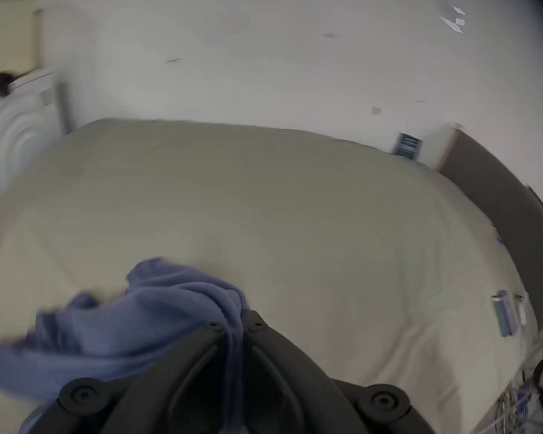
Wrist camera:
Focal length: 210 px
(1) Relative to the camera, is the spot at x=79, y=230 farther off than the spot at x=215, y=68? Return a boolean.
Solution: False
(2) In this picture, how far from the camera is the spot at x=199, y=114? Round it. Write numbers in words.
Solution: Thirty-three inches.
(3) The spot at x=203, y=140 or the spot at x=223, y=71: which one is nearer the camera?
Solution: The spot at x=203, y=140.
(4) From where the camera stands, is the spot at x=381, y=320 or the spot at x=347, y=227 closer?
Solution: The spot at x=381, y=320.
